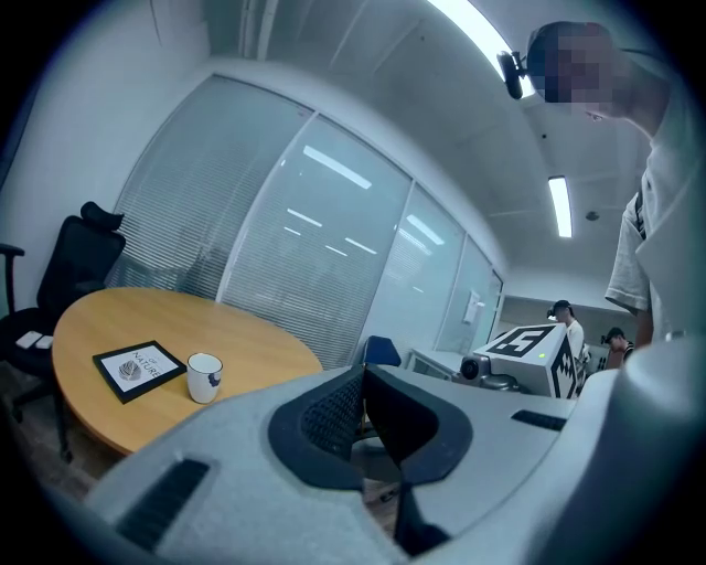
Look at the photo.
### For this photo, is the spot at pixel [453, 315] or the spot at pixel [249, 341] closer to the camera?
Going with the spot at pixel [249, 341].

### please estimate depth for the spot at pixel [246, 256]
Looks like 0.94 m.

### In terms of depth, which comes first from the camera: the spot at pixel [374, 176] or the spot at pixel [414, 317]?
the spot at pixel [374, 176]

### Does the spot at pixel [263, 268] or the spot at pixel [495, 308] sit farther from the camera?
The farther one is the spot at pixel [495, 308].

